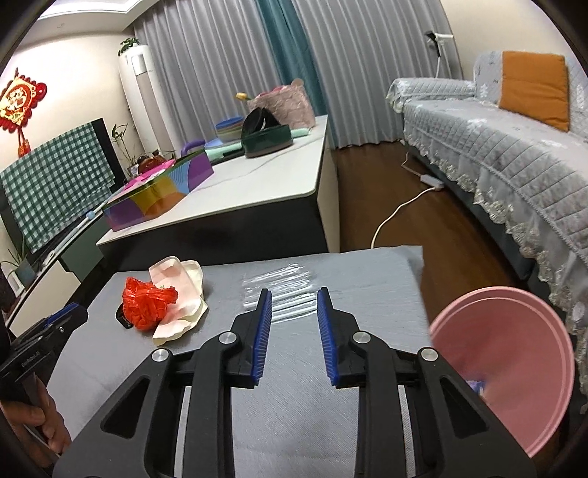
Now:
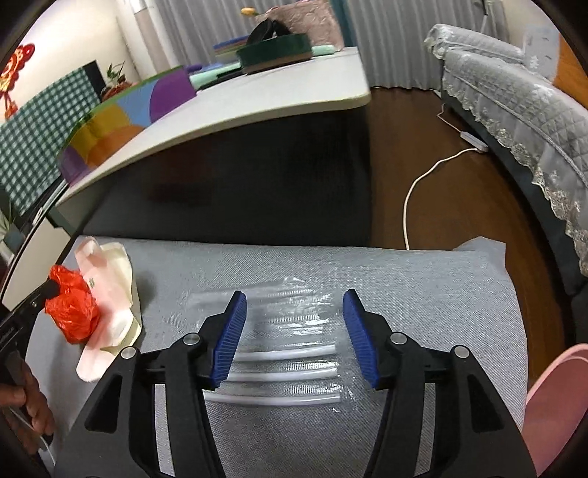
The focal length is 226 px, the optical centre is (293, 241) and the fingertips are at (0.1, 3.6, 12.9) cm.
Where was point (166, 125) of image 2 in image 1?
[206, 197]
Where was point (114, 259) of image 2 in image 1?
[186, 271]
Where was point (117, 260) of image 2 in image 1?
[187, 271]
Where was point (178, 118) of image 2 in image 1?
[212, 192]
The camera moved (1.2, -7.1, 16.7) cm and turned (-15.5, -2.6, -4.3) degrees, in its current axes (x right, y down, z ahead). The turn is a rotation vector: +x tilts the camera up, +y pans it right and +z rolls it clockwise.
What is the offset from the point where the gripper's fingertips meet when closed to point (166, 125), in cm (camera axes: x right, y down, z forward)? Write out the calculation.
Match in image 1: (206, 197)
Lens distortion: too large to triangulate
Depth by eye: about 17.0 cm
Right of the camera: about -12.1 cm
Down from the camera: about -11.0 cm
From the fingertips = (right, down, depth) - fingertips = (-12.1, -11.0, 17.0) - (0.1, 3.6, 12.9) = (-12.2, -14.6, 4.1) cm
Between the fingers? no
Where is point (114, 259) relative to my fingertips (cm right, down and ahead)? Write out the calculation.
Match in image 1: (186, 271)
Lens distortion: too large to triangulate
Depth by eye: about 14.9 cm
Right of the camera: about -15.5 cm
Down from the camera: about 1.6 cm
From the fingertips = (right, down, depth) - fingertips = (-15.5, 1.6, 14.9) - (0.1, 3.6, 12.9) = (-15.6, -2.0, 2.0) cm
Between the fingers? no
